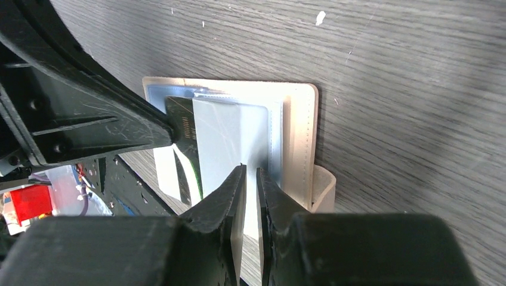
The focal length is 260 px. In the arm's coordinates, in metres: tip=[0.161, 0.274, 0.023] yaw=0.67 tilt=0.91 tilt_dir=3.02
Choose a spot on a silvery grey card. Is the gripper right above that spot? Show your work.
Silvery grey card: pixel (230, 137)
Where the gripper would land: (253, 171)
Offset right in the image ~ -0.016 m
Offset up in the image ~ 0.018 m
Image right, in the arm's axes = (cos(yaw), sin(yaw)) = (cos(0.67), sin(0.67)) = (0.784, 0.621)
Image up, in the arm's axes = (-sin(yaw), cos(yaw)) = (-0.621, 0.784)
Move = offset right * image right + offset up * image up = -0.016 * (0.784, 0.621) + 0.018 * (-0.621, 0.784) = (-0.024, 0.004) m
New position = tip + move = (0.161, 0.274) + (-0.024, 0.004) = (0.137, 0.278) m
Length of the move = sqrt((-0.024)**2 + 0.004**2) = 0.024 m
Lined up (within 0.02 m)? 0.024 >= 0.02, so no
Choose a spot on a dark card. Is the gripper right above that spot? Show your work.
Dark card: pixel (182, 143)
Where the gripper would land: (253, 171)
Offset right in the image ~ -0.063 m
Offset up in the image ~ 0.006 m
Image right, in the arm's axes = (cos(yaw), sin(yaw)) = (cos(0.67), sin(0.67)) = (0.784, 0.621)
Image up, in the arm's axes = (-sin(yaw), cos(yaw)) = (-0.621, 0.784)
Move = offset right * image right + offset up * image up = -0.063 * (0.784, 0.621) + 0.006 * (-0.621, 0.784) = (-0.053, -0.034) m
New position = tip + move = (0.161, 0.274) + (-0.053, -0.034) = (0.108, 0.240) m
Length of the move = sqrt((-0.053)**2 + (-0.034)**2) = 0.063 m
Lined up (within 0.02 m)? 0.063 >= 0.02, so no
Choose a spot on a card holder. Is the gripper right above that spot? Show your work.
Card holder: pixel (298, 143)
Where the gripper would land: (253, 171)
Offset right in the image ~ 0.027 m
Offset up in the image ~ 0.022 m
Image right, in the arm's axes = (cos(yaw), sin(yaw)) = (cos(0.67), sin(0.67)) = (0.784, 0.621)
Image up, in the arm's axes = (-sin(yaw), cos(yaw)) = (-0.621, 0.784)
Move = offset right * image right + offset up * image up = 0.027 * (0.784, 0.621) + 0.022 * (-0.621, 0.784) = (0.008, 0.034) m
New position = tip + move = (0.161, 0.274) + (0.008, 0.034) = (0.169, 0.308) m
Length of the move = sqrt(0.008**2 + 0.034**2) = 0.035 m
Lined up (within 0.02 m)? 0.035 >= 0.02, so no
